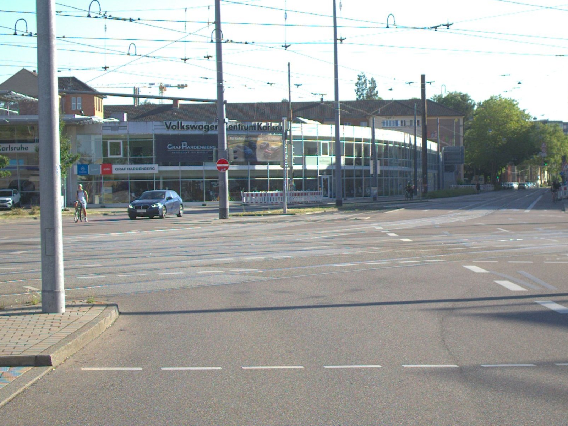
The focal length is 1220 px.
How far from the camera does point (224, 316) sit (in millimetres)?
14707

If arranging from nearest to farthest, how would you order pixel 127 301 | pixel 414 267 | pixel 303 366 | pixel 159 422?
pixel 159 422 → pixel 303 366 → pixel 127 301 → pixel 414 267

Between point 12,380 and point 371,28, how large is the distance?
2123cm

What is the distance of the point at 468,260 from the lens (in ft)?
78.6

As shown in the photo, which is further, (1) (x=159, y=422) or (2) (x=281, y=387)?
(2) (x=281, y=387)

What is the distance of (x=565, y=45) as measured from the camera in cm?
3459

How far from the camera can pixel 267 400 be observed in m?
9.01

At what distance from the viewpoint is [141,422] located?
8067 millimetres

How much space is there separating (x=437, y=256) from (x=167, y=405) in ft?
56.7

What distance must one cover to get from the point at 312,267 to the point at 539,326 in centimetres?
883

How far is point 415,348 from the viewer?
1209cm

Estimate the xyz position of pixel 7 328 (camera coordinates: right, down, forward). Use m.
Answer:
(-2.80, 1.17, 12.32)

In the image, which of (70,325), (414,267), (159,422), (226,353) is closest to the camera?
(159,422)

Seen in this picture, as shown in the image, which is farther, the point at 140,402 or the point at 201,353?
the point at 201,353

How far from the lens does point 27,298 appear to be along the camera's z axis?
16.9 meters

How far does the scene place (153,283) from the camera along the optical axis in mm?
19317

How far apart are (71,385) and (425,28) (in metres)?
22.6

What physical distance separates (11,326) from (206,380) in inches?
132

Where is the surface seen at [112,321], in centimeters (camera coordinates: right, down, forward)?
(-183, 115, 1303)

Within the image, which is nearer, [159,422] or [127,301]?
[159,422]

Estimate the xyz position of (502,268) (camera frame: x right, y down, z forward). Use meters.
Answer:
(3.96, 1.00, 22.07)

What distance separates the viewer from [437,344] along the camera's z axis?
40.8ft

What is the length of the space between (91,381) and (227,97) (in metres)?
45.6
